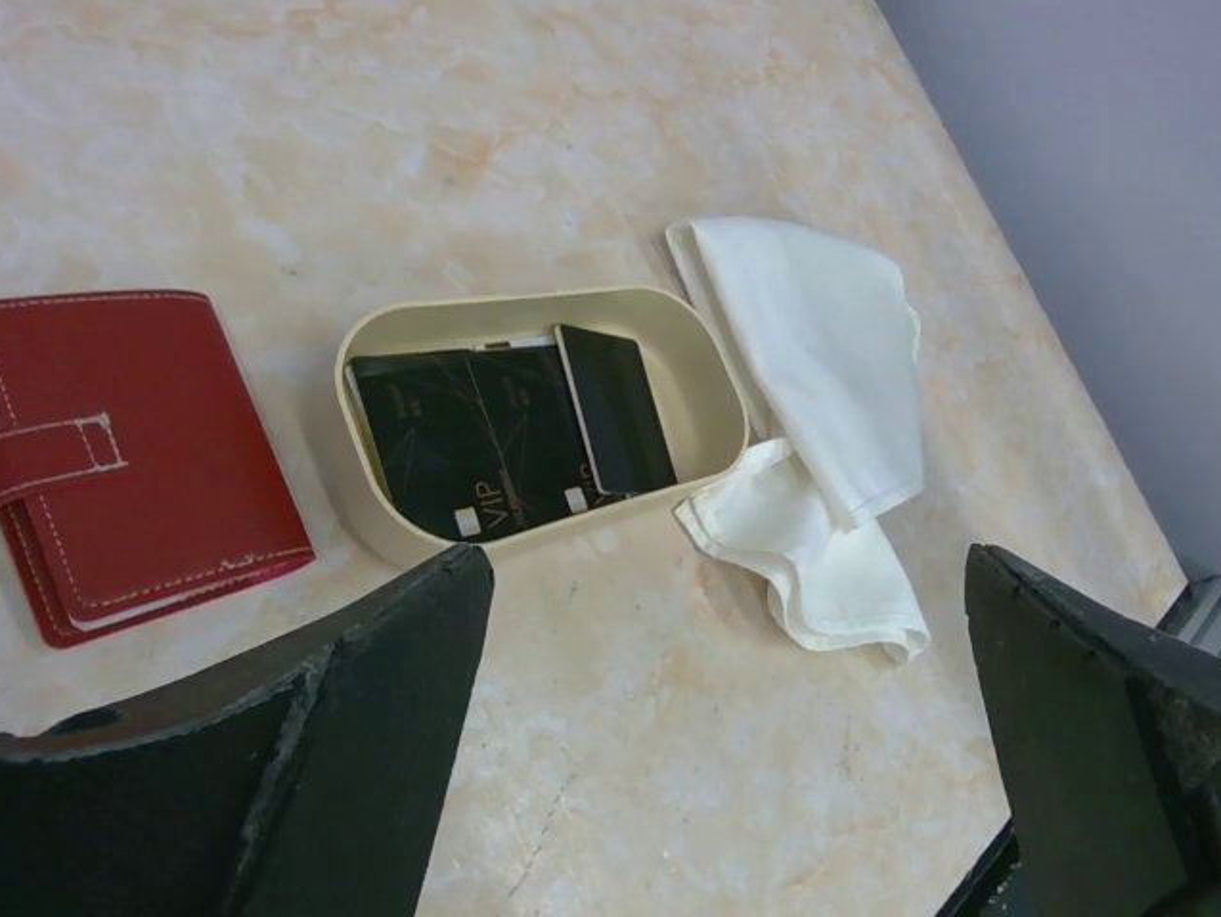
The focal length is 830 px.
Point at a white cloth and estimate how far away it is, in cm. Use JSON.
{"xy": [797, 295], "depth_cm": 49.7}
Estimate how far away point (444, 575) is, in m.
0.128
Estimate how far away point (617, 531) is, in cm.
38.9
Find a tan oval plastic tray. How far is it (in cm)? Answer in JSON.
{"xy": [645, 314], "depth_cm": 41.6}
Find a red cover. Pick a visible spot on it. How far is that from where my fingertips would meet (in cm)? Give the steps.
Where the fingertips would meet: pixel (723, 565), depth ≈ 14.9 cm
Red cover: pixel (121, 462), depth ≈ 25.4 cm
Ahead = object depth − fingertip depth = 25.4 − 14.9 = 10.5 cm
Right of the fingertips ≈ -18.7 cm
Down from the fingertips ≈ -1.8 cm
Distance = √(ahead² + right² + down²) = √(10.5² + (-18.7)² + (-1.8)²) = 21.5 cm
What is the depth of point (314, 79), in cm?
37.8
